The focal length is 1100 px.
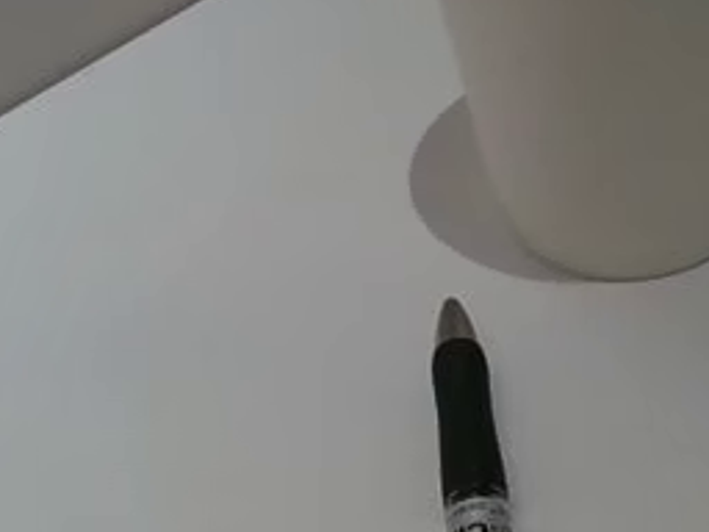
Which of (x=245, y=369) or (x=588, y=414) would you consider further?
(x=245, y=369)

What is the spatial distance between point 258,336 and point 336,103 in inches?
3.54

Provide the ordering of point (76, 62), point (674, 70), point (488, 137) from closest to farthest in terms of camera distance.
1. point (674, 70)
2. point (488, 137)
3. point (76, 62)

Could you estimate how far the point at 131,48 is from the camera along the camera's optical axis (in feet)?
1.161

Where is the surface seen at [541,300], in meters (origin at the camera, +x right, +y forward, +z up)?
(0.044, 0.253, -0.008)

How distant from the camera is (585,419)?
22.6 cm

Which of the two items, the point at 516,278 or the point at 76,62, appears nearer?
the point at 516,278

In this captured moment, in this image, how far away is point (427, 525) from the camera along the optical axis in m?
0.215

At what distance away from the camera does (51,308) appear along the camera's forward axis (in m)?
0.282

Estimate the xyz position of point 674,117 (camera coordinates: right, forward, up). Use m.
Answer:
(0.064, 0.214, 0.029)

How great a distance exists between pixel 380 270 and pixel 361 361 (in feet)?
0.098

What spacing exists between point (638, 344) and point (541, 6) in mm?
80

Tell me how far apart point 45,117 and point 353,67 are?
9.2 cm

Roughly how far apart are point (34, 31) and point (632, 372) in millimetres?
213

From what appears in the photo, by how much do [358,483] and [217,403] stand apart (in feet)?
0.138

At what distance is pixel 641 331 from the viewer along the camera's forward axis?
0.240 meters

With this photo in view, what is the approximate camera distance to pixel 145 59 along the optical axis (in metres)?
0.349

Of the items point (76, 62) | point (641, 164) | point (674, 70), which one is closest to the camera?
point (674, 70)

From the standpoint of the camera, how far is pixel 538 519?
0.211 metres

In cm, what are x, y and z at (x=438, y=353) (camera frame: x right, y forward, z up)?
(1.8, 23.2, -1.9)

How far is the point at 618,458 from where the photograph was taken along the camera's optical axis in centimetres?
21.7

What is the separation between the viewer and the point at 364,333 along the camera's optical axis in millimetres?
257

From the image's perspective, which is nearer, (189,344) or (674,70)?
(674,70)
